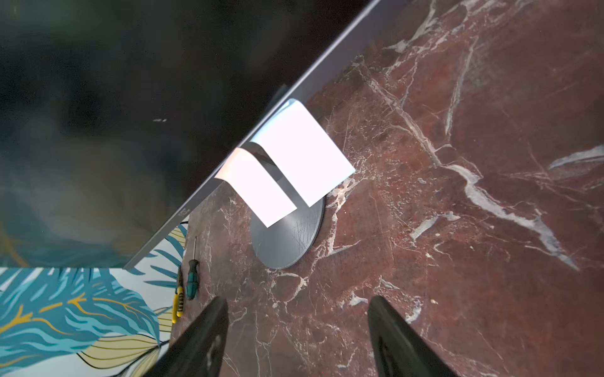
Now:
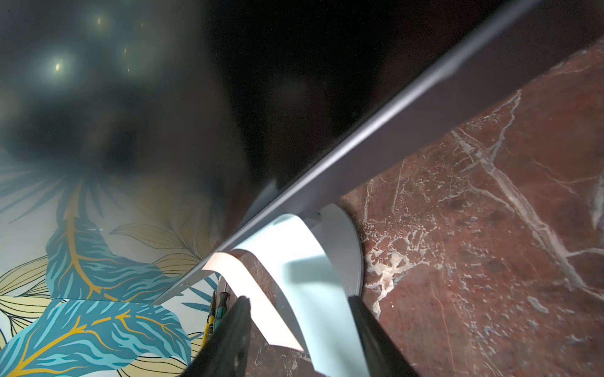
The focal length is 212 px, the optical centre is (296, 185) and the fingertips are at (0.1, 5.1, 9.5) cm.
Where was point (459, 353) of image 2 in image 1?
[384, 222]
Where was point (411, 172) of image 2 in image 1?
[355, 122]
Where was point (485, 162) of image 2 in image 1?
[398, 108]
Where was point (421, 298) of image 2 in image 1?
[363, 201]
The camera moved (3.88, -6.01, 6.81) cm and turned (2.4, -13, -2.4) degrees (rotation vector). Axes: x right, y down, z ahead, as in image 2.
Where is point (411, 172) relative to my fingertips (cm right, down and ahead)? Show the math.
In image 1: (355, 122)
Lens distortion: small, but non-square pixels can throw off triangulation
Estimated depth ≈ 24.4 cm
Right of the camera = (x − centre x) × depth / focal length = (411 − 296) × 24.4 / 212 = 13.2 cm
Down from the camera = (y − centre y) × depth / focal length = (172 − 185) × 24.4 / 212 = -1.5 cm
From the fingertips = (right, down, depth) − fingertips = (13.2, -1.5, 24.4) − (0.1, 5.1, 9.5) = (13.1, -6.6, 14.9) cm
Between the fingers? no
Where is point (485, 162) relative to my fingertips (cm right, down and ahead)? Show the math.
In image 1: (398, 108)
Lens distortion: small, but non-square pixels can throw off triangulation
Estimated depth ≈ 18.5 cm
Right of the camera ≈ 16.6 cm
Down from the camera ≈ -1.8 cm
From the fingertips = (right, down, depth) − fingertips = (16.6, -1.8, 18.5) − (0.1, 5.1, 9.5) = (16.5, -6.9, 9.0) cm
Between the fingers? no
